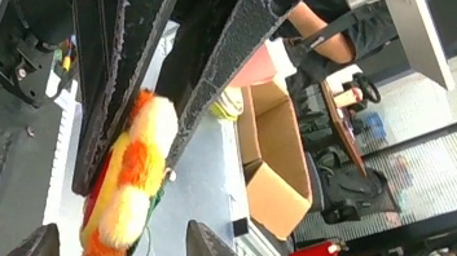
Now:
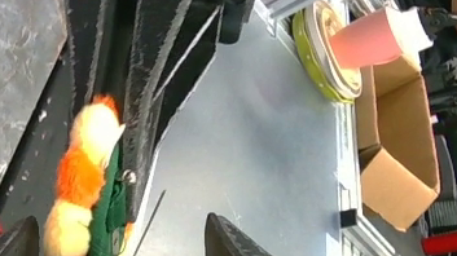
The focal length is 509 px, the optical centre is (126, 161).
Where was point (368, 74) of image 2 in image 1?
[247, 94]
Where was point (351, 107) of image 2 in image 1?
[234, 125]
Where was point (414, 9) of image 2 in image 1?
[280, 40]
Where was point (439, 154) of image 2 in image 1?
[309, 168]
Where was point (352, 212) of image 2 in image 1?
[244, 221]
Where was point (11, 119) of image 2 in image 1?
out of view
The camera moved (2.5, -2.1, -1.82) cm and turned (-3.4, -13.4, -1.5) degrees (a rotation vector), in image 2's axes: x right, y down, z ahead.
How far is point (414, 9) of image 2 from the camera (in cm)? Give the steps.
In image 1: (280, 40)
Lens distortion: too large to triangulate
Estimated depth ≈ 125.5 cm
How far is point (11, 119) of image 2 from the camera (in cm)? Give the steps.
In image 1: out of view, so can't triangulate
Estimated depth ≈ 38.4 cm
